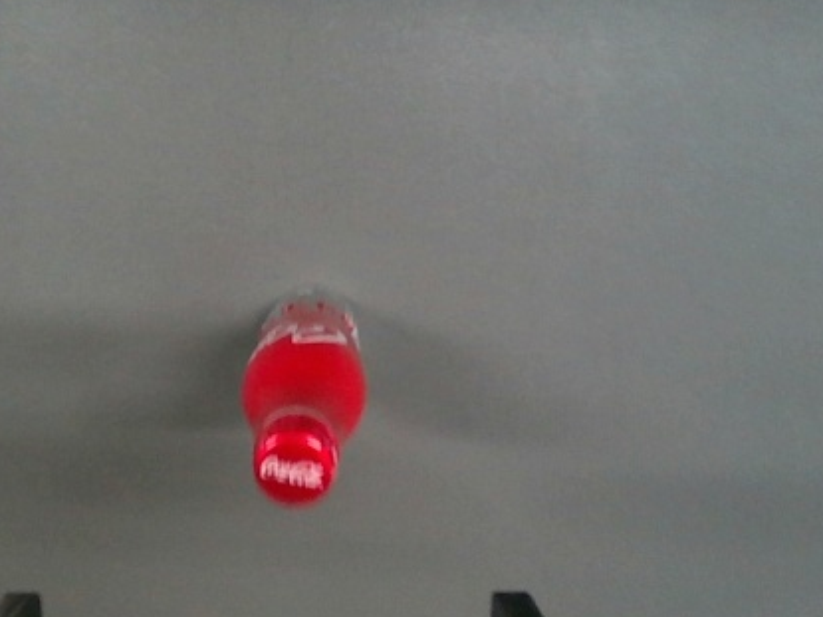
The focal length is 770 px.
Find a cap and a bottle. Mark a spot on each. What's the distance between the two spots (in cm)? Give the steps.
Cap: at (294, 451), depth ≈ 23.5 cm
Bottle: at (304, 393), depth ≈ 27.0 cm
Gap across the image ≈ 1.6 cm
Depth gap = 27.0 - 23.5 = 3.5 cm
Straight-line distance = √(gap across the image² + depth gap²) = √(1.6² + 3.5²) = 3.8 cm
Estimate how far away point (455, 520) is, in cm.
43.5
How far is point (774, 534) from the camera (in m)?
0.434
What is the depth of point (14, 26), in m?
0.381
